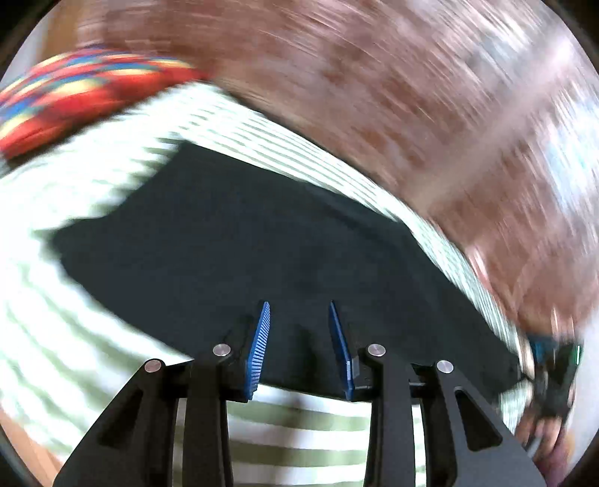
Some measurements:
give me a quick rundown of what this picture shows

A two-fingered gripper is reaching over a dark piece of cloth spread on a striped surface, with a shiny brown surface behind it, a bright patterned item at the upper left, and part of a hand with another device at the right edge.

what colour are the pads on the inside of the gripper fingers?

The pads are blue.

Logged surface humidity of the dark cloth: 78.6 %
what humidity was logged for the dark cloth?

The logged surface humidity of the dark cloth is 78.6 %.

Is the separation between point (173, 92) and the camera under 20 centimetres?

no

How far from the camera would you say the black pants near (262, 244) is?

19.0 centimetres

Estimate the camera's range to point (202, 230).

16.9 centimetres

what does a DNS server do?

It translates domain names into IP addresses so computers can find each other on a network.

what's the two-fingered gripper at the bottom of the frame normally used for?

It's used for grasping and holding objects so they can be picked up or moved.

